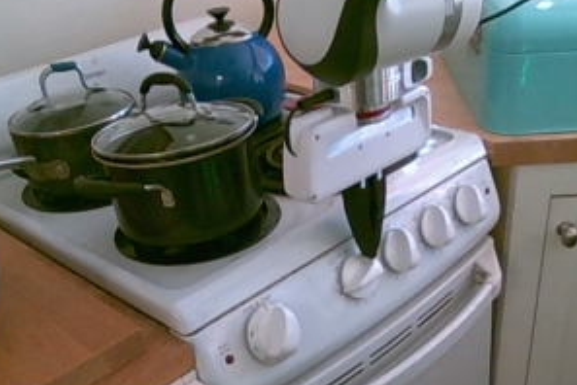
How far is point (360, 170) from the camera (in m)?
0.769
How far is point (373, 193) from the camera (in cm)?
80.8
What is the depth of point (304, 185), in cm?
72.3
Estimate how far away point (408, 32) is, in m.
0.598
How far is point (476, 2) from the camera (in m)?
0.628
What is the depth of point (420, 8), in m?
0.595
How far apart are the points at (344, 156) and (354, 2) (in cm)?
21.2
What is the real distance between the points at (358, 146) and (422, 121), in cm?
10.5
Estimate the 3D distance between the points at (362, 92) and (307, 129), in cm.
6.4
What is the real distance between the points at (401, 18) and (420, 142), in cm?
25.3
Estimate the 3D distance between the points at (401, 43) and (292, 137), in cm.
14.7
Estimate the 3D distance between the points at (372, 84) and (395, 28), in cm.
12.8
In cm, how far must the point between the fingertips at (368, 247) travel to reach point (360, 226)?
3.4
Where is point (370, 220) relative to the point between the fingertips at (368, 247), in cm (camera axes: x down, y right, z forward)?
-2.7, 0.0, -3.1
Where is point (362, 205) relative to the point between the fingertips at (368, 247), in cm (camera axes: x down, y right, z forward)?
-4.1, -0.9, -4.9
